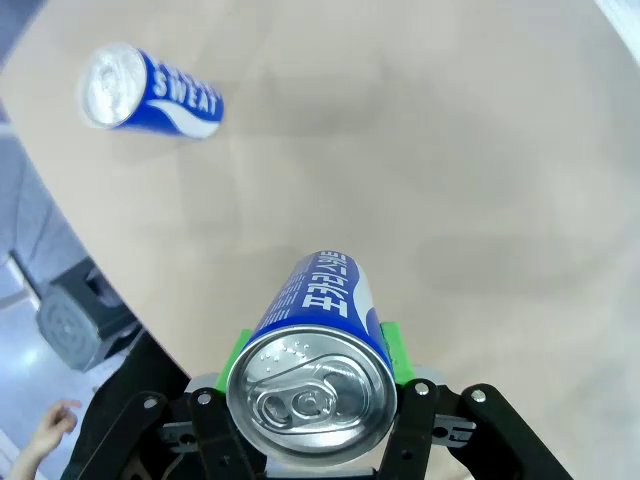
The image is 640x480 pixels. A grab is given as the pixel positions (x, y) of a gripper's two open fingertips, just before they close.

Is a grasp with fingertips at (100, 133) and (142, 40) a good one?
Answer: Yes

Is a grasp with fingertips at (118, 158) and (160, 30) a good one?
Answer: Yes

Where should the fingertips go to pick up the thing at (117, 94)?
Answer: [[119, 145], [155, 42]]

